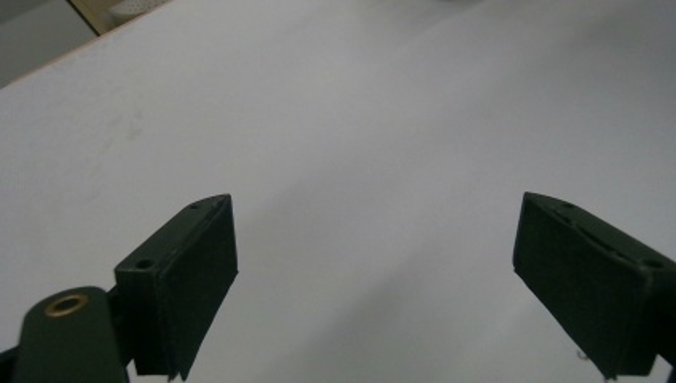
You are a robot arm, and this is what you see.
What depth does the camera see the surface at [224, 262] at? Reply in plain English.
The photo places the surface at [224, 262] at a depth of 9.3 centimetres.
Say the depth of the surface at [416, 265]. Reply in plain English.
In this image, the depth of the surface at [416, 265] is roughly 15.6 centimetres.
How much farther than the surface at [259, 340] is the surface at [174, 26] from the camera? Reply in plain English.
Measured from the camera, the surface at [174, 26] sits behind the surface at [259, 340] by 18.2 centimetres.
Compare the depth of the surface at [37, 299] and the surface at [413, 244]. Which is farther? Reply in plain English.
Of the surface at [37, 299] and the surface at [413, 244], the more distant from the viewpoint is the surface at [37, 299].
